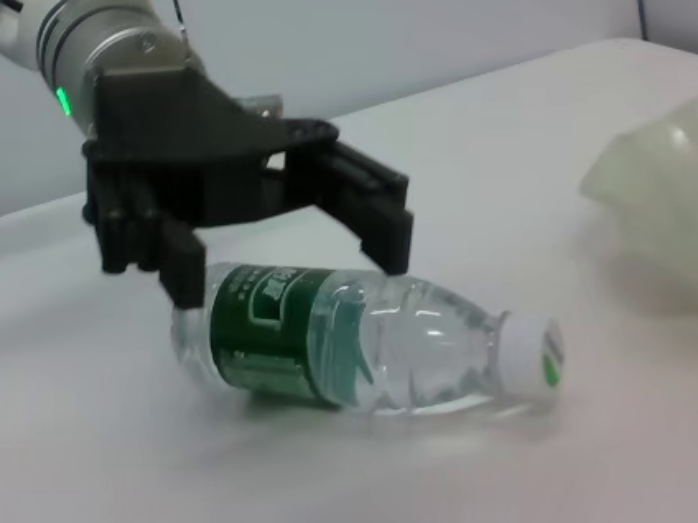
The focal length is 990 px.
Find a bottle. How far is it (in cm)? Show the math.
Location: (362, 341)
Endpoints: (176, 313), (562, 368)
Size in pixels = sqrt((562 - 176)^2 + (368 - 313)^2) = 390 px
Physical size ≈ 17.9 cm
Distance = focal length * physical size / size in pixels = 990 * 17.9 / 390 = 45.4 cm
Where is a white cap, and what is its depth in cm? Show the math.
Location: (530, 351)
Endpoints: (530, 316), (530, 400)
Size in pixels = 400 - 316 = 84 px
Physical size ≈ 3.2 cm
Distance = focal length * physical size / size in pixels = 990 * 3.2 / 84 = 37.7 cm
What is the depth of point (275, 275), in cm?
46.3
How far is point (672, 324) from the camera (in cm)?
45.2
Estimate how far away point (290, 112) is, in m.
0.893
